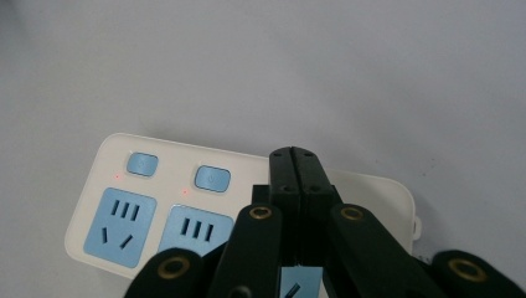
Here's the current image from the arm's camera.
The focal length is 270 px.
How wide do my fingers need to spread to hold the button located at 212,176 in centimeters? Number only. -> 1.0
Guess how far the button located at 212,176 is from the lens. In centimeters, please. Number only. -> 13.3
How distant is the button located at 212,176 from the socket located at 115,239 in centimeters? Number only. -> 5.8
